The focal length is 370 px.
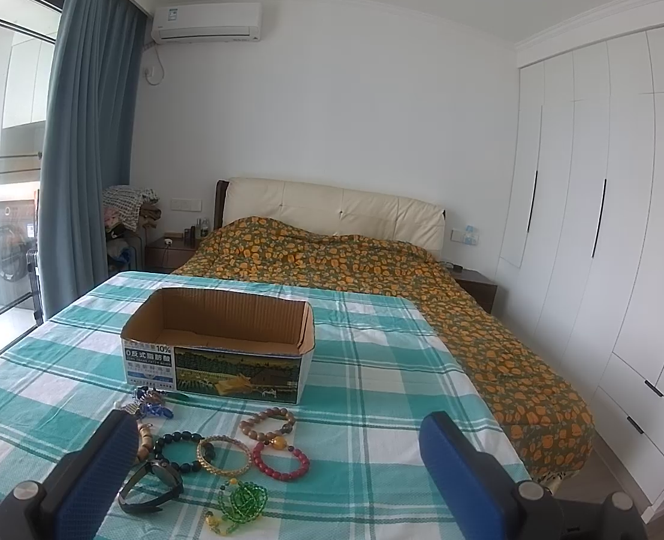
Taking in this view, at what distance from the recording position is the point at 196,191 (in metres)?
2.725

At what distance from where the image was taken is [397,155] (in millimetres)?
2769

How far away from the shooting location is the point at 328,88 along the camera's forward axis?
260.3cm

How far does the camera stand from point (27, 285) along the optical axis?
1.823m

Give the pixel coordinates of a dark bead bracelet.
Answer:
[179,453]

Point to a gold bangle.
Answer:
[225, 456]

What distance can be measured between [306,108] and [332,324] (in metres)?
2.254

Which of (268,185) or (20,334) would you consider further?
(268,185)

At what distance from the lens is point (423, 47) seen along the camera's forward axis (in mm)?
2563

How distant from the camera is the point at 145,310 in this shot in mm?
588

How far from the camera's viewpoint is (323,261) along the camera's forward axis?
238.7cm

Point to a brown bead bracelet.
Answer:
(267,424)

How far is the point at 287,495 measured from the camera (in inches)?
13.80

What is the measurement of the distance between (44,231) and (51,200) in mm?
183

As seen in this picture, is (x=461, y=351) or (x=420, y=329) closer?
(x=420, y=329)

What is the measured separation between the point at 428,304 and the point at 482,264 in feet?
4.516

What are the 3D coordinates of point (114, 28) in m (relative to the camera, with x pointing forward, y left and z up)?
(1.844, 1.415, 1.768)

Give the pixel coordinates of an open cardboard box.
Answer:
(218,345)

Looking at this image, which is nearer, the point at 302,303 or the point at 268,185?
the point at 302,303

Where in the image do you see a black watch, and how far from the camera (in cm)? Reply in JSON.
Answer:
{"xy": [152, 486], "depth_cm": 31.8}

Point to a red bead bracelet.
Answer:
(281, 459)

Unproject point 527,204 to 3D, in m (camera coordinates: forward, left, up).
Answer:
(2.637, -1.584, 0.551)

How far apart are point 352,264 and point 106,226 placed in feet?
5.521
